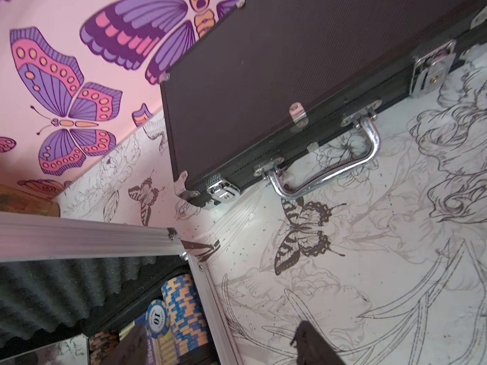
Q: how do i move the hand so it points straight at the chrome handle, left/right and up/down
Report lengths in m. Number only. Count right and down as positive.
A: 0.130, -0.052
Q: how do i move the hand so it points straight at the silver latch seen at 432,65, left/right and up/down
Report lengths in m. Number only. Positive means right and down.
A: 0.161, -0.097
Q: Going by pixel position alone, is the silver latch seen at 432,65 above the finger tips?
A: yes
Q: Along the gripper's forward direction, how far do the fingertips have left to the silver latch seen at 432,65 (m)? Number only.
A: 0.142
